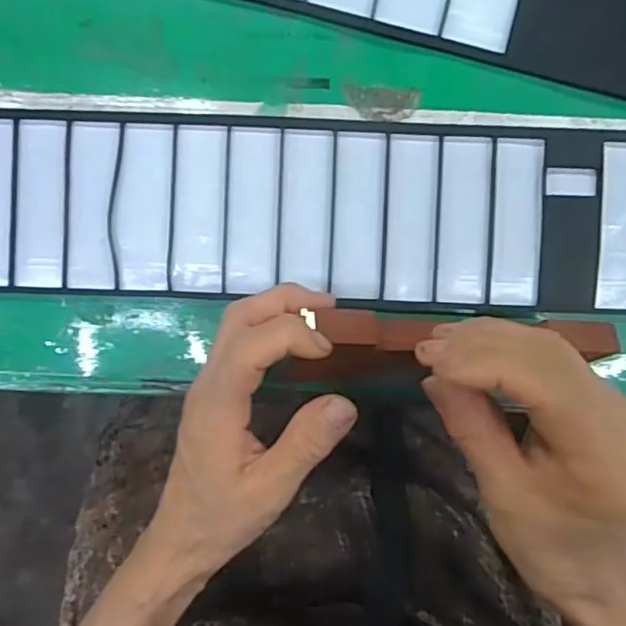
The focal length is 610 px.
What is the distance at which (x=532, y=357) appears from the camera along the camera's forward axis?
0.677ft

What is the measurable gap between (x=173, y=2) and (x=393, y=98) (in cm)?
12.9

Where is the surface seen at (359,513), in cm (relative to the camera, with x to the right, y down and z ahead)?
(2.8, 12.9, 40.1)

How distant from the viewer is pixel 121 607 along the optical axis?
10.32 inches

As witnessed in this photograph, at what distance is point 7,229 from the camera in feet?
1.03

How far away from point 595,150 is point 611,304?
8.3 centimetres

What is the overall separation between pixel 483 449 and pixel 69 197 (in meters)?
0.24

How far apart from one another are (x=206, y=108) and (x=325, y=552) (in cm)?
28.4

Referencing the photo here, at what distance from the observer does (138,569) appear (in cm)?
26.6

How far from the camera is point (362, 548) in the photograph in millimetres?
396

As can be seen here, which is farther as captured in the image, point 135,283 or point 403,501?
point 403,501

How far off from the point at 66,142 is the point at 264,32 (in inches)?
4.78

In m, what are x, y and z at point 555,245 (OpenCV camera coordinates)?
(0.129, -0.037, 0.337)

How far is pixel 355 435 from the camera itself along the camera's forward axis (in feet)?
1.39

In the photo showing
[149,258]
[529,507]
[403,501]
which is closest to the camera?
[529,507]

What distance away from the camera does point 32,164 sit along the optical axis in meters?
0.32

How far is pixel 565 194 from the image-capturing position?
13.18 inches

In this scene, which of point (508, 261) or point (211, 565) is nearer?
point (211, 565)

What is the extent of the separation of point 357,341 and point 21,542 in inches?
37.62

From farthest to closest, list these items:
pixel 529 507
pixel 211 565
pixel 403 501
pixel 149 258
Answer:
pixel 403 501 > pixel 149 258 > pixel 211 565 > pixel 529 507

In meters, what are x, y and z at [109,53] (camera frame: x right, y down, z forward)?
(-0.112, -0.142, 0.321)

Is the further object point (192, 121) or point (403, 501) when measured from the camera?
point (403, 501)

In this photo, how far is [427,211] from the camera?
13.02 inches
